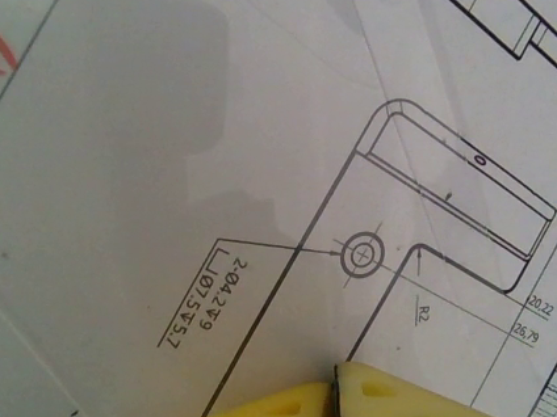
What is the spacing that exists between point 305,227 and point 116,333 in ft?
0.109

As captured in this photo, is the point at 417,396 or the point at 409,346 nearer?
the point at 417,396

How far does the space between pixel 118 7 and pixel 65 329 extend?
1.84 inches

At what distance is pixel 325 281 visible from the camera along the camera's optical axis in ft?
0.290

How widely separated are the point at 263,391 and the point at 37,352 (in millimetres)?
36

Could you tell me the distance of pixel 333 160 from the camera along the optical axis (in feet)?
0.278

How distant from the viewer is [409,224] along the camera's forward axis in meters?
0.091

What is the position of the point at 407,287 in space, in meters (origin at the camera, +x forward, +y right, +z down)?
(0.093, 0.024, 0.015)

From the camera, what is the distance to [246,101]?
0.079 m

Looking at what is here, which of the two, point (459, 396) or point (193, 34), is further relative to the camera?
point (459, 396)

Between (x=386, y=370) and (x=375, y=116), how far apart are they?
0.154 feet

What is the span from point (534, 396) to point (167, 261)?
0.273ft

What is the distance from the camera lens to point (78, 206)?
0.248 feet

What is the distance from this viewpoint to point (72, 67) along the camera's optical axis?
2.84 inches

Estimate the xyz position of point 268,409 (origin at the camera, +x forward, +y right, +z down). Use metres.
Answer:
(0.076, -0.001, 0.029)

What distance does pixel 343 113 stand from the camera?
0.274 feet

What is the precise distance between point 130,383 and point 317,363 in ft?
0.101

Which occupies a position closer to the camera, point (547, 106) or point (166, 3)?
point (166, 3)

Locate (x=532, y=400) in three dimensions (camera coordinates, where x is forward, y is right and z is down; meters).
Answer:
(0.107, 0.055, 0.042)

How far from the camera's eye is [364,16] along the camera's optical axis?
82 millimetres

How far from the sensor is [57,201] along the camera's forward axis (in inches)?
2.94
